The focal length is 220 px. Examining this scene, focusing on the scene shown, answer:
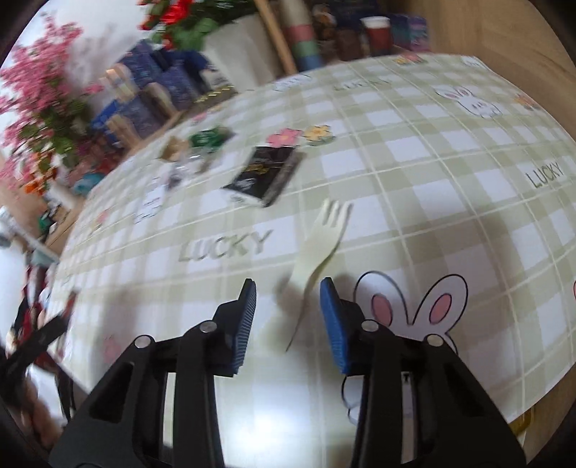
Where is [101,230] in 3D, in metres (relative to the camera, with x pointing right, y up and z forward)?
(-0.363, 0.001, 0.318)

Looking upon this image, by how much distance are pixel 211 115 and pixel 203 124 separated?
3.1 centimetres

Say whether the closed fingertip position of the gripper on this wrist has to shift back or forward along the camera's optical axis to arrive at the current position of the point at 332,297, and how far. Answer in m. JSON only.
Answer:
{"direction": "back", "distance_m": 0.030}

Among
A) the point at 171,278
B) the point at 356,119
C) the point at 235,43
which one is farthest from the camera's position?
the point at 235,43

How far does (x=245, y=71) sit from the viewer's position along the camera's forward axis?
16.26 inches

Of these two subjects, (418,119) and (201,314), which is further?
(418,119)

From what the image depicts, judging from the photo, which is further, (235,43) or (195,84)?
(195,84)

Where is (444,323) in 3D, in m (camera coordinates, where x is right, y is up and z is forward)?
(0.090, -0.054, 0.096)

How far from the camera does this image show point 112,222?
0.310 m

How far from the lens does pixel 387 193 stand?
158 mm

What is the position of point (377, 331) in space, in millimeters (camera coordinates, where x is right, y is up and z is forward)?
(33, -38, 73)

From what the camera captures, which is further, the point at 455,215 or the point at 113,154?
the point at 113,154

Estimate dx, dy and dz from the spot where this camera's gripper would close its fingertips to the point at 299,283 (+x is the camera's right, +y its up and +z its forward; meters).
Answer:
(0.006, 0.002, 0.014)

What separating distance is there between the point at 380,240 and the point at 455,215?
0.209ft

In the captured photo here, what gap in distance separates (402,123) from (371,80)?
0.487 feet

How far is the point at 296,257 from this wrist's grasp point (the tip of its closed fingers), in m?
0.031

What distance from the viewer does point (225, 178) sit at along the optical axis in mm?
238

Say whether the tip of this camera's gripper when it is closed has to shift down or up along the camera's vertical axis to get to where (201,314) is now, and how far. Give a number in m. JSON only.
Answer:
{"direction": "down", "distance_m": 0.028}

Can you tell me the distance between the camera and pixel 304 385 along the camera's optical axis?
0.106 m

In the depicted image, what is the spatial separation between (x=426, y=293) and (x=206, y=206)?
0.693ft

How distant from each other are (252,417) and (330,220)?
0.486 ft

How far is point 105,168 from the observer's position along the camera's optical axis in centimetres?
60.8

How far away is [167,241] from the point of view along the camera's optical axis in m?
0.215

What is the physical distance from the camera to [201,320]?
150 mm

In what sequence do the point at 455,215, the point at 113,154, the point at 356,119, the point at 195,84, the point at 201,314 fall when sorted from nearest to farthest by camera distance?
1. the point at 455,215
2. the point at 201,314
3. the point at 356,119
4. the point at 195,84
5. the point at 113,154

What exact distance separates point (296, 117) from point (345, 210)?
171 mm

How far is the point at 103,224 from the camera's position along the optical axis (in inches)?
12.92
